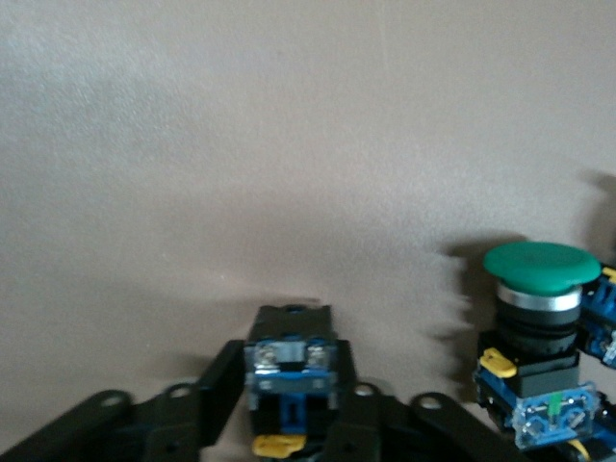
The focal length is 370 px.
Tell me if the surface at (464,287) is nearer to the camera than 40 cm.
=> yes
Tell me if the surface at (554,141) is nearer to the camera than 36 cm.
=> yes
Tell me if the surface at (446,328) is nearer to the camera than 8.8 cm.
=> no
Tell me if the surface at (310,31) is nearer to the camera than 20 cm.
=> yes
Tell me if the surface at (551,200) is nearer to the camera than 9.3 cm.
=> no
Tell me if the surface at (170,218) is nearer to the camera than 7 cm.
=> no
